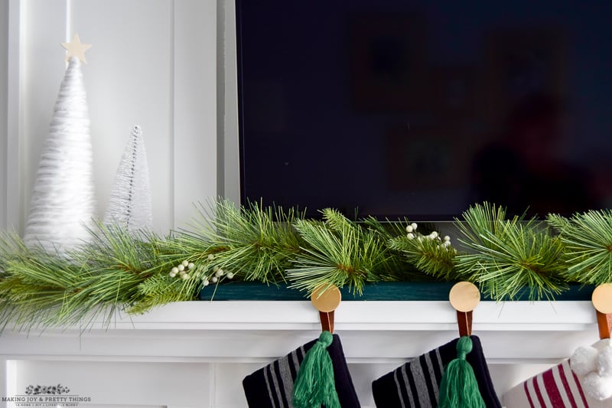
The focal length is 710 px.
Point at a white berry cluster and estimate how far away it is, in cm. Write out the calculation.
Pixel: (428, 236)
Edges: (406, 230), (450, 243)
Apparent size = √((450 − 406)² + (243 − 230)²) = 46 px
Actual size ≈ 8.6 cm
Depth = focal length × actual size / apparent size = 710 × 8.6 / 46 = 132.7 cm
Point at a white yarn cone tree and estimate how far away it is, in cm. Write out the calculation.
Pixel: (65, 169)
Edges: (57, 250), (77, 36)
Apparent size = √((77 − 57)² + (250 − 36)²) = 215 px
Actual size ≈ 43.5 cm
Depth = focal length × actual size / apparent size = 710 × 43.5 / 215 = 143.7 cm
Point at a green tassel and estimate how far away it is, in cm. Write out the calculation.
Pixel: (460, 381)
Edges: (459, 407), (463, 336)
Apparent size = √((463 − 459)² + (407 − 336)²) = 71 px
Actual size ≈ 12.4 cm
Depth = focal length × actual size / apparent size = 710 × 12.4 / 71 = 124.0 cm
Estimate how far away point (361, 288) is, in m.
1.290
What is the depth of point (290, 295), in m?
1.317
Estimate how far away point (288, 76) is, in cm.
148.4
